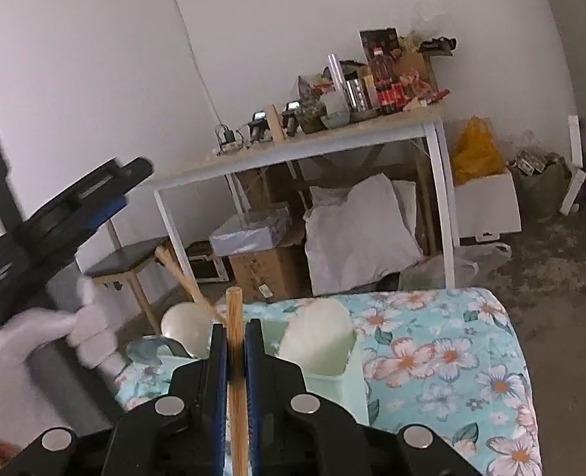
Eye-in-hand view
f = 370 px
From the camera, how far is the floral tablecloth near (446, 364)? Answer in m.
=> 0.37m.
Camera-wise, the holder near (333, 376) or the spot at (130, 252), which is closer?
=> The holder near (333, 376).
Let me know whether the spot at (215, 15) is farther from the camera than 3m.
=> Nope.
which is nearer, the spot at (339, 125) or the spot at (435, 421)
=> The spot at (435, 421).
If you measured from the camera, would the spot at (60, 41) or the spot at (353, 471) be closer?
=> The spot at (353, 471).
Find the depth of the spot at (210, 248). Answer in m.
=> 2.15m.
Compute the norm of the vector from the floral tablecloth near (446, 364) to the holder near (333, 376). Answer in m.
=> 0.21m.
